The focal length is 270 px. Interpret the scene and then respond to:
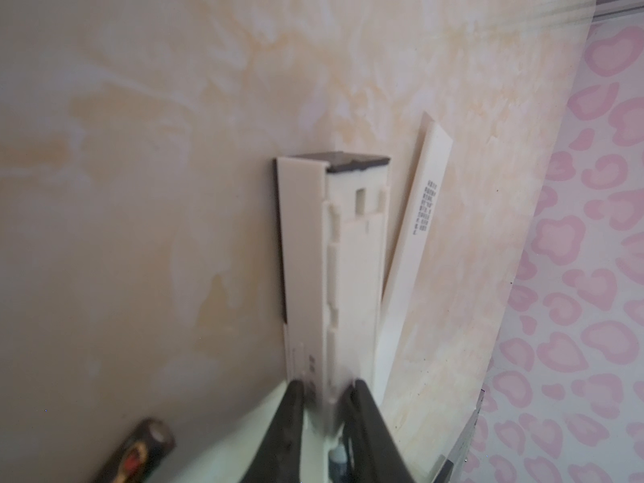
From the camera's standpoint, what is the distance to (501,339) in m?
0.595

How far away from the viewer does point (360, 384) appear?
0.286 feet

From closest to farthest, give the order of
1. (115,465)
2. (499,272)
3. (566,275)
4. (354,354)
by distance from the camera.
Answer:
1. (115,465)
2. (354,354)
3. (499,272)
4. (566,275)

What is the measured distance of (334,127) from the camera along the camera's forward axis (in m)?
0.090

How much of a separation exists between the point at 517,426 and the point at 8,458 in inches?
31.18

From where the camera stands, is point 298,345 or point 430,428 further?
point 430,428

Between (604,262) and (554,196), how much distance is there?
0.449 ft

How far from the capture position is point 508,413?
0.591m

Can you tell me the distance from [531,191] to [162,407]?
508mm

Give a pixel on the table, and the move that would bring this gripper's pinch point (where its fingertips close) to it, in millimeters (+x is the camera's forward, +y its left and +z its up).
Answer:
(116, 167), offset (-42, 40, 64)

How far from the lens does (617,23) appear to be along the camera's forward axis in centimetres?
45.7

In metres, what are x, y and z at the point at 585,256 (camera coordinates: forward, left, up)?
(0.498, -0.493, -0.027)

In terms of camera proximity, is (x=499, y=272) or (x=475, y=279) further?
(x=499, y=272)

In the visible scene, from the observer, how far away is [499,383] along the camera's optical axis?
0.601 meters

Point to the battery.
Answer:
(137, 449)

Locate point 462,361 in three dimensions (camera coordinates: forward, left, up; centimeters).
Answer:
(34.4, -18.0, -14.4)

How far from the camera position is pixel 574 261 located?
510mm

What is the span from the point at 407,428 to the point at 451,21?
0.276m

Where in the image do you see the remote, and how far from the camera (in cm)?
(350,268), 7.5 cm

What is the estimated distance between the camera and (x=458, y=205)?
19.4 cm
